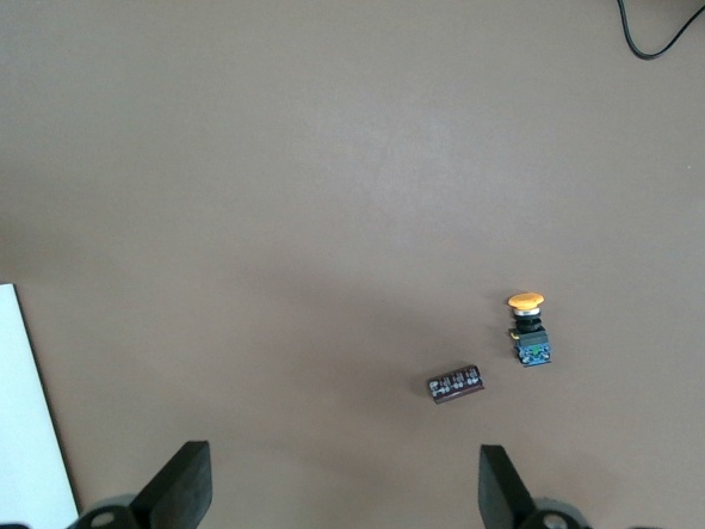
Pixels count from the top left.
Q: left shift needed to align gripper with the orange-yellow button? Format: JSON
A: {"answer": false}
Q: What forward advance puts the fingertips level with the orange-yellow button? [cm] Format: JSON
A: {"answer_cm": 35.7}
Q: How much do I need to move up or down, in my own frame, to center the gripper on the orange-yellow button? [cm] Format: JSON Count down as positive.
A: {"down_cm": -0.4}
